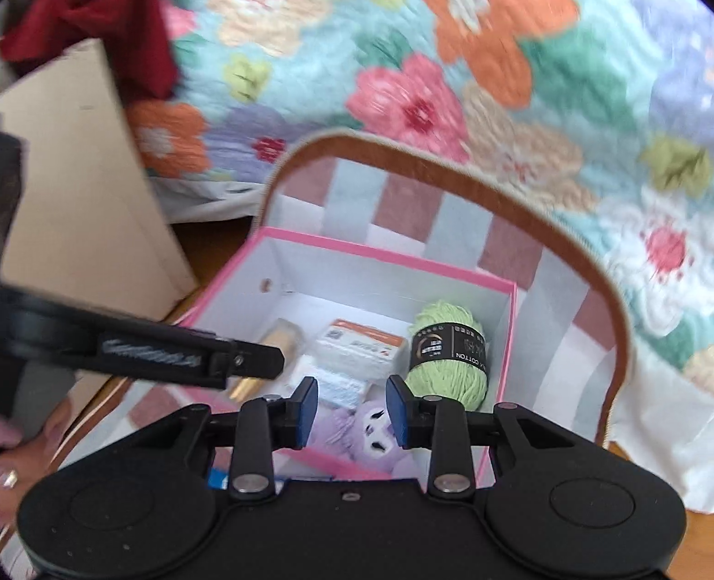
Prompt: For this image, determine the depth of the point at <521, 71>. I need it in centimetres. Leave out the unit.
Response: 18.7

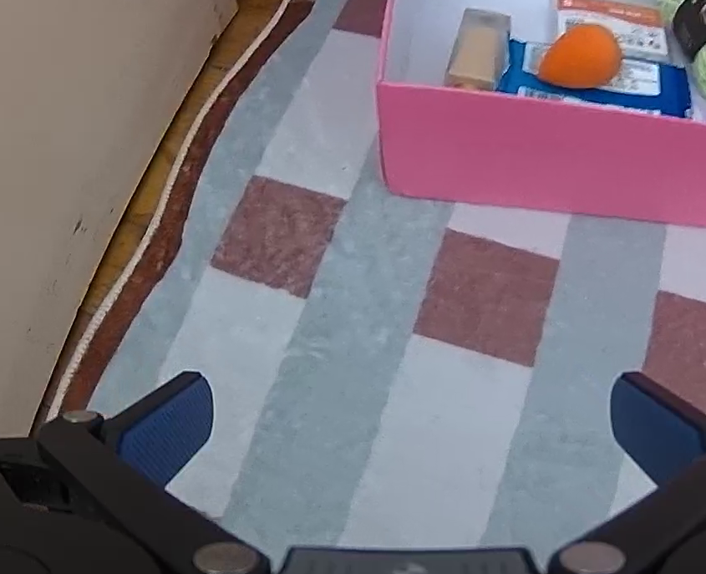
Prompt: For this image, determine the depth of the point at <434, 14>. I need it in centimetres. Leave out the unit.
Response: 43.3

